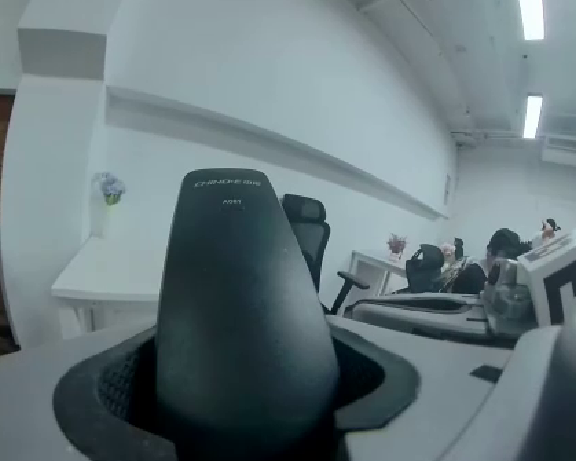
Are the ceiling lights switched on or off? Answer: Switched on
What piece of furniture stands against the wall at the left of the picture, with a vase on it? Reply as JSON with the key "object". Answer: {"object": "table"}
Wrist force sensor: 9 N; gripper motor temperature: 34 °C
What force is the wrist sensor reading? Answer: The wrist force sensor reads 9 N.
Distance from the point near [244, 319] to the point at [139, 212], in cm? Roughly is fine. Use a full sentence. Answer: The point at [139, 212] and the point near [244, 319] are 110 centimeters apart.
how much farther is the point at [139, 212] compared to the point near [244, 319]
(Unit: cm) Roughly is fine. Use a full sentence. Answer: The depth gap between the point near [244, 319] and the farther point at [139, 212] is 81 centimeters.
Am I right that the point at [135, 59] is closer to the camera than the point at [145, 161], or not? Reply YES or NO. Answer: YES.
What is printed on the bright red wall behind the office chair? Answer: The wall behind the office chair is white, not bright red.
